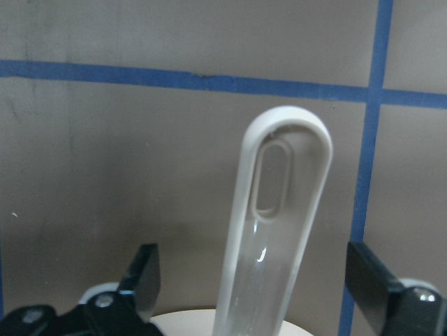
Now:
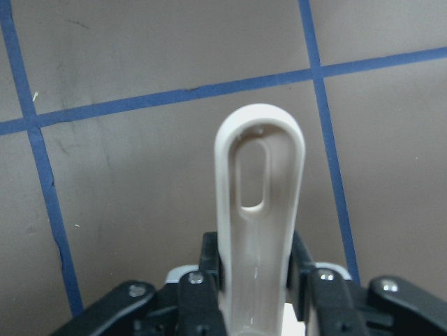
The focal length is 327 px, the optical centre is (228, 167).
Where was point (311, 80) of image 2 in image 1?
[363, 104]
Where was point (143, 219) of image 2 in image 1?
[101, 227]
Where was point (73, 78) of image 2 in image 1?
[48, 20]
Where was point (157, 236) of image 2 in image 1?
[114, 251]
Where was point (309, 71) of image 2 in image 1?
[365, 90]
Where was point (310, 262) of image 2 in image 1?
on the gripper
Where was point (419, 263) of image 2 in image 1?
out of view
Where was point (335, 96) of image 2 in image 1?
[388, 133]
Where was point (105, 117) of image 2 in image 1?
[79, 85]
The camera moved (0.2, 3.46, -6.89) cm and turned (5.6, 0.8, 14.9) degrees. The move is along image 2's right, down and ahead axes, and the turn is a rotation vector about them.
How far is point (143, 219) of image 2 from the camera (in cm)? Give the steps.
In image 1: (101, 227)
Lens distortion: small
Corrected for the turn = (101, 227) rotated by (-5.6, -0.8, -14.9) degrees = (117, 293)
Parallax in y = 293 - 219 = 74 px
Pixels from centre = 293 - 167 = 126 px
Depth = (focal length * move down - pixels from centre * move ahead) / parallax = (327 * 3.46 - 126 * (-6.89)) / 74 = (1131.42 - (-868.14)) / 74 = 1999.56 / 74 = 27.0 cm
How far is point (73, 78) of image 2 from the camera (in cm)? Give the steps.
In image 1: (48, 20)
Lens distortion: small
Corrected for the turn = (48, 20) rotated by (-5.6, -0.8, -14.9) degrees = (21, 105)
Parallax in x = 21 - 73 = -52 px
Pixels from centre = 21 - 228 = -207 px
Depth = (focal length * move right - pixels from centre * move ahead) / parallax = (327 * 0.2 - (-207) * (-6.89)) / (-52) = (65.4 - 1426.23) / (-52) = -1360.83 / (-52) = 26.2 cm
